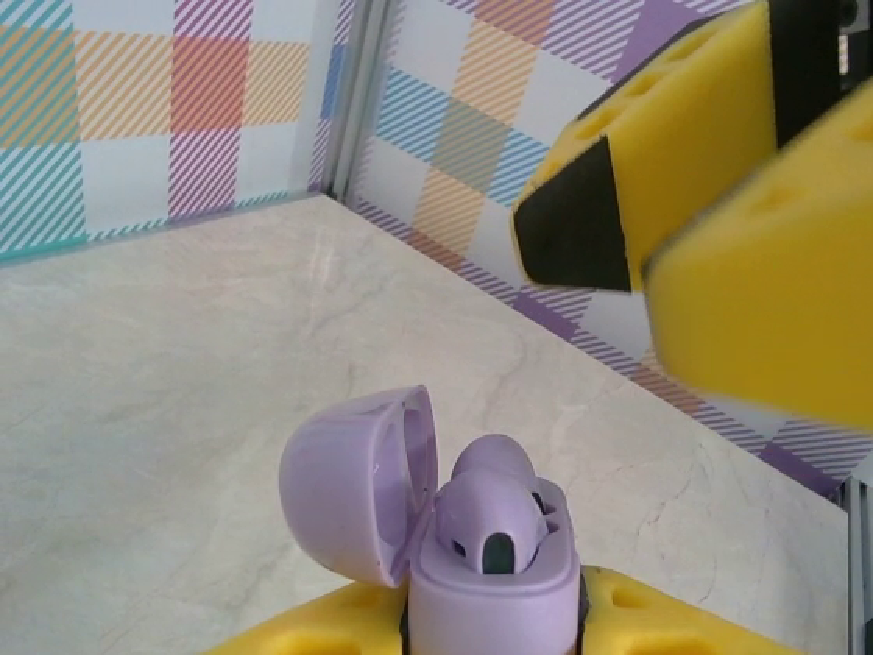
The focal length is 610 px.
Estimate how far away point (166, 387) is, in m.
0.44
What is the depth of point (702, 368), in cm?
6.4
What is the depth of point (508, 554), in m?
0.07
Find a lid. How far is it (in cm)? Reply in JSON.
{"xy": [359, 467], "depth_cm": 6.6}
